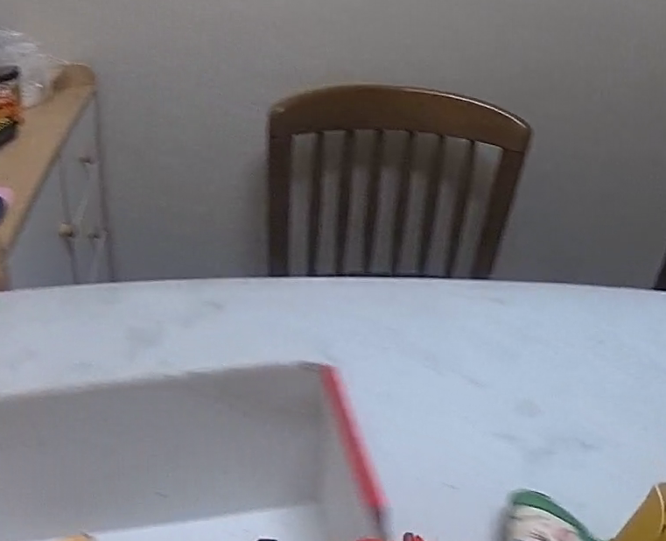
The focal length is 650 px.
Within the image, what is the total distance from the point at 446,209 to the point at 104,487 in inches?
38.01

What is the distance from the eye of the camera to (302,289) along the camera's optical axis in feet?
1.89

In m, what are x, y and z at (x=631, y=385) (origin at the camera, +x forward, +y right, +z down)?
(0.501, 0.249, 0.090)

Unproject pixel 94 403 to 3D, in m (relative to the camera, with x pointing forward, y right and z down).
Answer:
(0.301, -0.118, 0.061)

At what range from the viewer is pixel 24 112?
0.91 m

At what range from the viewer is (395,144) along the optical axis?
1.15m

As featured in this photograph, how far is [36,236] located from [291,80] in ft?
1.91

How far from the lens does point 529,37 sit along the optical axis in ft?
3.73

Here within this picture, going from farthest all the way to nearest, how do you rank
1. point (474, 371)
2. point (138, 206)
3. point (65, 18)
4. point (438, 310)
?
point (138, 206) → point (65, 18) → point (438, 310) → point (474, 371)

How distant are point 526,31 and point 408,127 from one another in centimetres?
31.2

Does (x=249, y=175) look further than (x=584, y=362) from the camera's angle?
Yes

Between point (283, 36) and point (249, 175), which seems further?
point (249, 175)

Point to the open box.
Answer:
[95,454]

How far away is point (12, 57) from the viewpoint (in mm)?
886

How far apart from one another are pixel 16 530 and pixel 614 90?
4.185 feet

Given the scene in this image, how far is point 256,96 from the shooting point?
1.12 meters

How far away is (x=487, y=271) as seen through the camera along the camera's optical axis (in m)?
1.22

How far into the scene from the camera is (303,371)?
0.32 m
